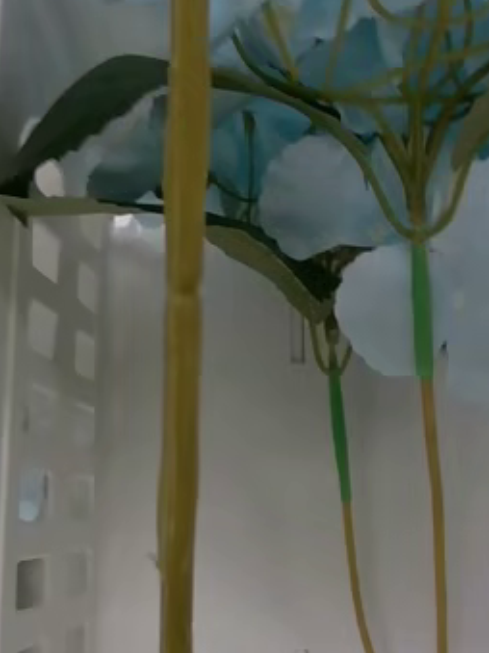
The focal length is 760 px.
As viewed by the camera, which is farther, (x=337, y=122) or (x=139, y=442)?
(x=139, y=442)

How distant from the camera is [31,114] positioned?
23.0 centimetres

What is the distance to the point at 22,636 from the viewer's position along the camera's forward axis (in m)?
0.21

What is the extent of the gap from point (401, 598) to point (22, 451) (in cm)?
14.4

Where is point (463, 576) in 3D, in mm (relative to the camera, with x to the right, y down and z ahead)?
(76, 88, 266)

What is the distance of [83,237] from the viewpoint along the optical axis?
279mm

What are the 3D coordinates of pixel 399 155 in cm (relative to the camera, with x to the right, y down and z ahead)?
(3.7, -4.2, 19.1)

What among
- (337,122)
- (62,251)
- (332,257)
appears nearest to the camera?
(337,122)

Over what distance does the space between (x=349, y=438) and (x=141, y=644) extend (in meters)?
0.11

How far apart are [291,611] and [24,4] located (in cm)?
21.8

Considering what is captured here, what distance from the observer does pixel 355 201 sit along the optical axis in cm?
20.2

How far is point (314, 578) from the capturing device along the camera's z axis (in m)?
0.27

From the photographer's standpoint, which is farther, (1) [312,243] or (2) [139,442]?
(2) [139,442]

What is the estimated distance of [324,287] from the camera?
0.22m

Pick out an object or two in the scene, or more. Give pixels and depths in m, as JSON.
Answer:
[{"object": "blue flowers", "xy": [359, 126], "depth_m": 0.192}]

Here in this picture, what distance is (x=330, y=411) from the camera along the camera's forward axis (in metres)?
0.28

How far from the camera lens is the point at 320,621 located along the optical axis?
0.26 metres

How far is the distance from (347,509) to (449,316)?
0.09 metres
